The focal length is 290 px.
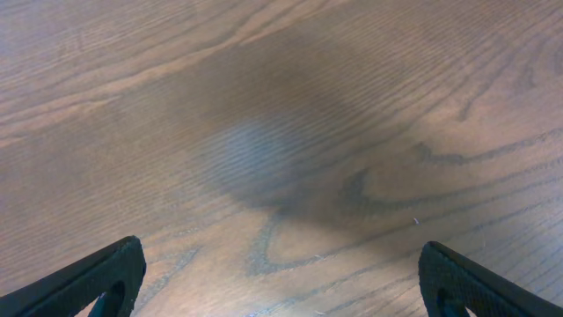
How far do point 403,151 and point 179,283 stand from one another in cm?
21.9

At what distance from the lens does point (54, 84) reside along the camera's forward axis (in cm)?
31.3

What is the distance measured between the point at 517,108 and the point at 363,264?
19.9cm

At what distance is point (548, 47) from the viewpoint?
27.4 cm

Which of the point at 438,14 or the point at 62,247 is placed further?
the point at 438,14

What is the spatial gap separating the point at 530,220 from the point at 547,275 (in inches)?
1.55

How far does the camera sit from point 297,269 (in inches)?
8.86

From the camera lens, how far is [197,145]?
0.271m

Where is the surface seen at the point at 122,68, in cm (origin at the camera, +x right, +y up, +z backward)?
(-17.2, 9.8, -31.2)

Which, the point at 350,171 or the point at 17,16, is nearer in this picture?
the point at 350,171

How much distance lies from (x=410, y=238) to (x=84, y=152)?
12.18 inches

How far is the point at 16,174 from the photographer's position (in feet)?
0.910

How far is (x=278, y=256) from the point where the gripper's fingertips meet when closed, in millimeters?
142

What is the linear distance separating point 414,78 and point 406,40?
0.151ft

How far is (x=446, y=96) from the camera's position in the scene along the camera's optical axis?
0.266m

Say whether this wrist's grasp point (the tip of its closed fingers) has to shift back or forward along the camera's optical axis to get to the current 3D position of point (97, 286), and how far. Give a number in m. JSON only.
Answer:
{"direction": "back", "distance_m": 0.022}

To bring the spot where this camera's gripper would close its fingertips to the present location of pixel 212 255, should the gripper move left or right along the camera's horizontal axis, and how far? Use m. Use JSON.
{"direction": "left", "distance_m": 0.055}

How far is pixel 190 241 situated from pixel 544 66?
0.362 metres

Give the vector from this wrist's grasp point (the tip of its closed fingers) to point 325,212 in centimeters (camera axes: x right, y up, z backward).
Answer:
(3.9, -1.1, -14.4)

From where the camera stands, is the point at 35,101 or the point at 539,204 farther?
the point at 35,101

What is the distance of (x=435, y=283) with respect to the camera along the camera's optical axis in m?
0.086

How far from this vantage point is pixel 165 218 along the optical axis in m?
0.249

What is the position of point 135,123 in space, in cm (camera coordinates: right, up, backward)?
(-14.4, 3.4, -28.6)

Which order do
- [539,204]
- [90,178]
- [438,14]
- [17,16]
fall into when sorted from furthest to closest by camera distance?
[17,16]
[438,14]
[90,178]
[539,204]

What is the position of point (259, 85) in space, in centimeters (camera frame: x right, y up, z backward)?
(-1.9, 7.2, -28.7)

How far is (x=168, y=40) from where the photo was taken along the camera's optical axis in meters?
0.320

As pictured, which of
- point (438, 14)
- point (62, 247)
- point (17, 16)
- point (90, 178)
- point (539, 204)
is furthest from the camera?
point (17, 16)
